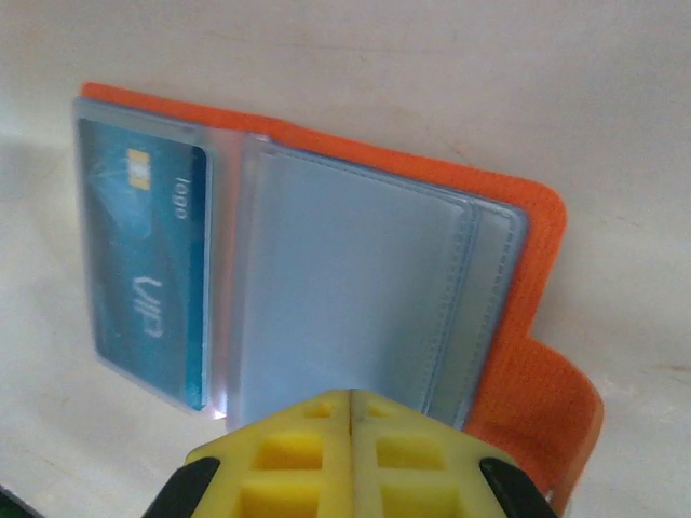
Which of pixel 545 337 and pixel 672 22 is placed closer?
pixel 672 22

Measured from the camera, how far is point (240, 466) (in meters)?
0.062

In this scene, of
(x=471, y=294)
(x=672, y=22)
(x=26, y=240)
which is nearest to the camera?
(x=672, y=22)

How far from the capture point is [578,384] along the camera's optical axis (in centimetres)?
9.3

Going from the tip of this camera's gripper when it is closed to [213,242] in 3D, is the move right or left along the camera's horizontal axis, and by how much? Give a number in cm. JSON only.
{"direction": "left", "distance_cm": 3.8}

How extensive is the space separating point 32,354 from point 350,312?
18.5 cm

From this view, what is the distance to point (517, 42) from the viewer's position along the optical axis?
8.1 cm

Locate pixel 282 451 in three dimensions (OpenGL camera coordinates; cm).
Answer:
(-1.1, -3.3, -7.3)

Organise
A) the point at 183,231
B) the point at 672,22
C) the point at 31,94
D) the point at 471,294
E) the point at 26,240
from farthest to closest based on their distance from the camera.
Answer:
the point at 26,240 > the point at 31,94 > the point at 183,231 > the point at 471,294 > the point at 672,22

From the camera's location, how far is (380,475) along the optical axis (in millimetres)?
60

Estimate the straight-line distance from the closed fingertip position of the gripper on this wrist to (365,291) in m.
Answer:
0.028

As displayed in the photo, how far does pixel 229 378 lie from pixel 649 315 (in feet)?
0.375

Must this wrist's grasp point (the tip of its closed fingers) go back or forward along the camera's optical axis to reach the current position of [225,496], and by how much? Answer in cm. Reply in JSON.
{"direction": "back", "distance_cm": 3.8}

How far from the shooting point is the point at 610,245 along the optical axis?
0.084m

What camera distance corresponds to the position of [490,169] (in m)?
0.090

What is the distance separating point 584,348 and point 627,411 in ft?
0.055

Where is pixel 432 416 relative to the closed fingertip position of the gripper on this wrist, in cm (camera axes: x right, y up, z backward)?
(2.1, -0.6, -1.3)

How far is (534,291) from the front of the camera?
0.301 ft

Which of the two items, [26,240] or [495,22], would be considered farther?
[26,240]

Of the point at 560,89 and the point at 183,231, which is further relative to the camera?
the point at 183,231

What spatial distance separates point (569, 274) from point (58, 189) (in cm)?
17.2

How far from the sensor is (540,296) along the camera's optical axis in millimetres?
92

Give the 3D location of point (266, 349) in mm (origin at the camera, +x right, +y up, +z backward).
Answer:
(-23, -26, -124)

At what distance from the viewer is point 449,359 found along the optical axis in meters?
0.100

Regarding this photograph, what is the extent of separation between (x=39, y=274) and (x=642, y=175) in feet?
0.704

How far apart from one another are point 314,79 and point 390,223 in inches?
1.56

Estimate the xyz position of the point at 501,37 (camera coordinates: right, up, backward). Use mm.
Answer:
(31, 43, -82)
